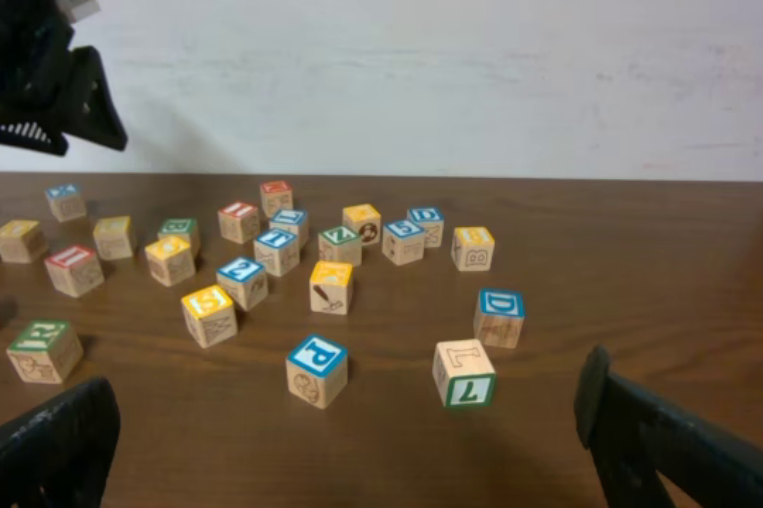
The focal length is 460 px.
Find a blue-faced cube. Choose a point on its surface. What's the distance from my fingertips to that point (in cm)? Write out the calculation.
Where the fingertips would meet: pixel (342, 420), depth ≈ 9.5 cm
Blue-faced cube: pixel (317, 360), depth ≈ 28.8 cm
Ahead = object depth - fingertip depth = 28.8 - 9.5 = 19.3 cm
Right of the fingertips ≈ -1.6 cm
Down from the fingertips ≈ 3.3 cm
Distance = √(ahead² + right² + down²) = √(19.3² + (-1.6)² + 3.3²) = 19.6 cm
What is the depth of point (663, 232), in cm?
48.6
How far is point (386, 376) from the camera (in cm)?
31.7
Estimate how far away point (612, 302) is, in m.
0.38
